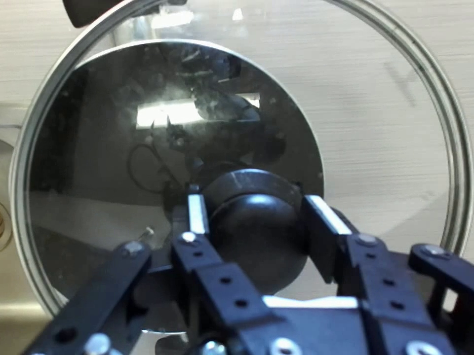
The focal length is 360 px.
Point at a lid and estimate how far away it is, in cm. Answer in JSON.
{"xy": [199, 89], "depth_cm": 19.5}
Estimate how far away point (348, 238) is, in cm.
12.8
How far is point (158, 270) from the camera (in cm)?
11.5
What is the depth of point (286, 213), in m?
0.150
